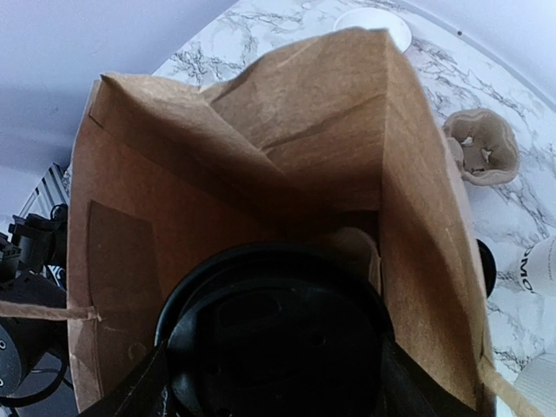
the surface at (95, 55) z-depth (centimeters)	45.2
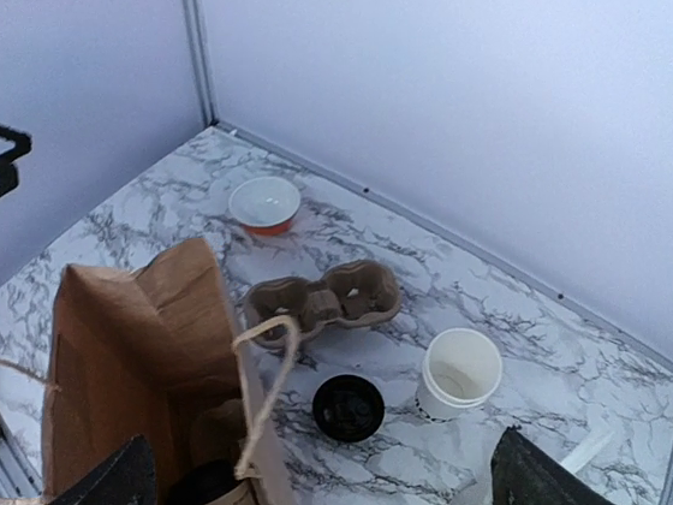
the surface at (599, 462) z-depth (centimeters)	45.5
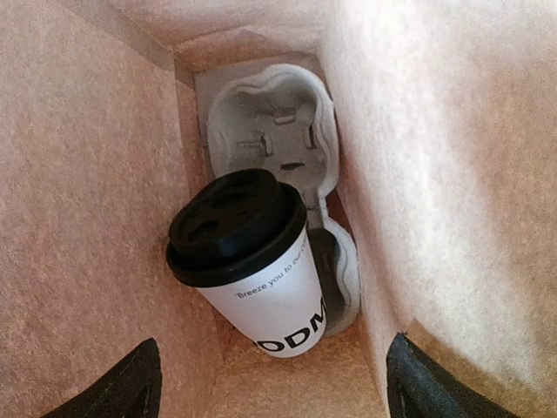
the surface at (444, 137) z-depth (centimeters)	7.7
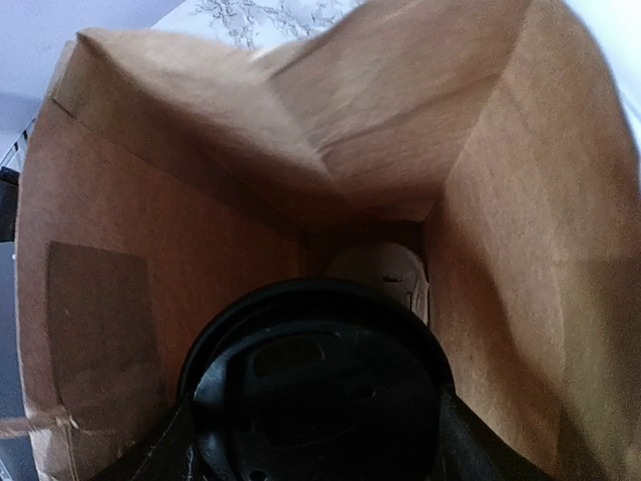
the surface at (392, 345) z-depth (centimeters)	8.1
